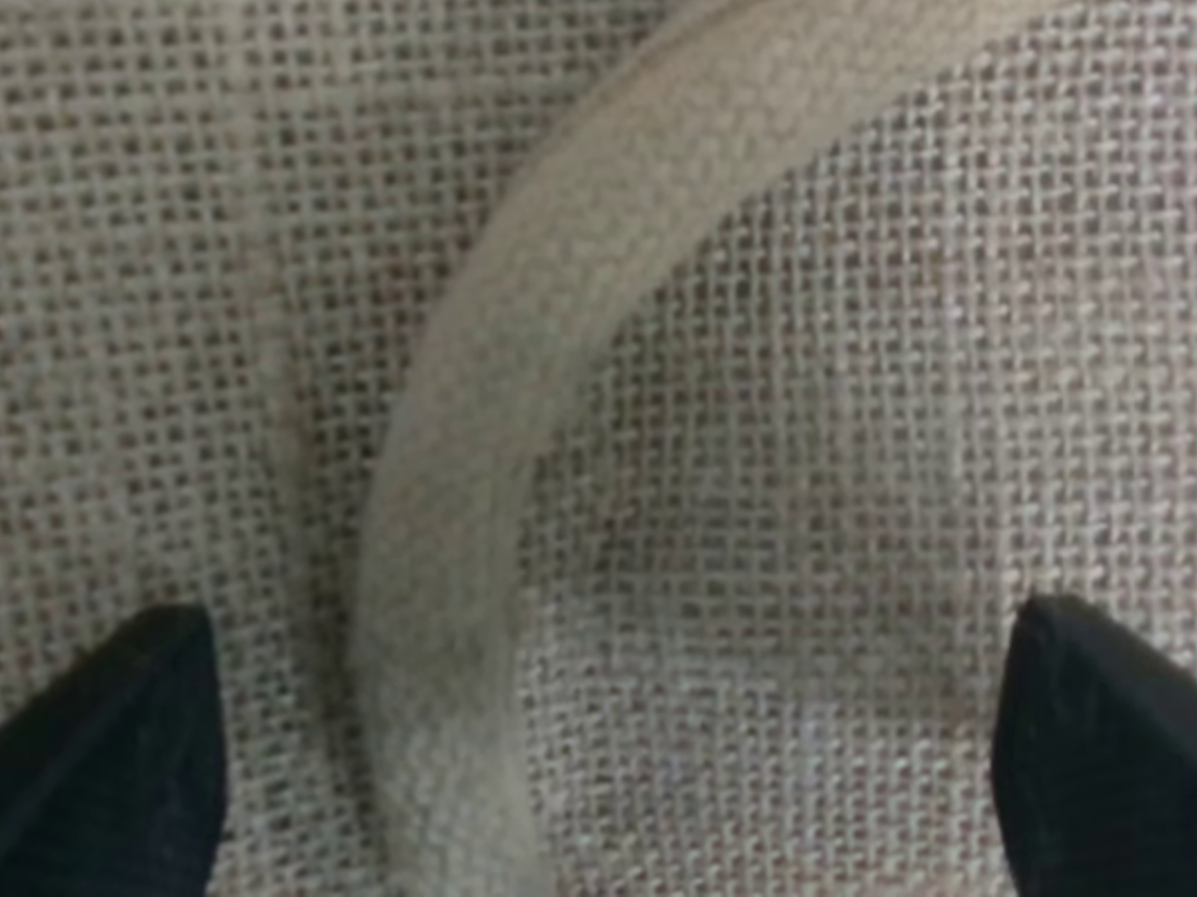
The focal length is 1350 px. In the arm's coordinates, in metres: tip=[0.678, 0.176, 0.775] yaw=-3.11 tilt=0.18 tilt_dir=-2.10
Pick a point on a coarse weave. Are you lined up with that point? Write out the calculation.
Coarse weave: pixel (200, 92)
Spot straight below the gripper: (593, 633)
Error right in the image ≈ -0.035 m
Error up in the image ≈ 0.054 m
Image right, in the arm's axes = (cos(yaw), sin(yaw)) = (cos(-3.11), sin(-3.11)) = (-1.000, -0.032)
Image up, in the arm's axes = (-sin(yaw), cos(yaw)) = (0.032, -1.000)
Move = error right × image right + error up × image up = -0.035 × (-1.000, -0.032) + 0.054 × (0.032, -1.000) = (0.037, -0.053) m
Goal = tip + move = (0.678, 0.176) + (0.037, -0.053) = (0.715, 0.123) m
Distance to move = √(0.037² + (-0.053)²) = 0.065 m
Lined up (within 0.02 m)? 0.065 ≥ 0.02, so no
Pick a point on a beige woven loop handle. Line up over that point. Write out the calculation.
Beige woven loop handle: pixel (781, 59)
Spot straight below the gripper: (593, 633)
Error right in the image ≈ 0.017 m
Error up in the image ≈ 0.056 m
Image right, in the arm's axes = (cos(yaw), sin(yaw)) = (cos(-3.11), sin(-3.11)) = (-1.000, -0.032)
Image up, in the arm's axes = (-sin(yaw), cos(yaw)) = (0.032, -1.000)
Move = error right × image right + error up × image up = 0.017 × (-1.000, -0.032) + 0.056 × (0.032, -1.000) = (-0.015, -0.057) m
Goal = tip + move = (0.678, 0.176) + (-0.015, -0.057) = (0.663, 0.119) m
Distance to move = √((-0.015)² + (-0.057)²) = 0.059 m
Lined up before moving (within 0.02 m)? 0.059 ≥ 0.02, so no
